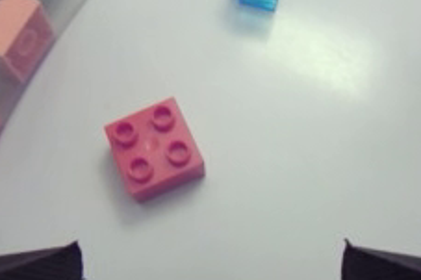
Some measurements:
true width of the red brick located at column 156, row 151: 3 centimeters
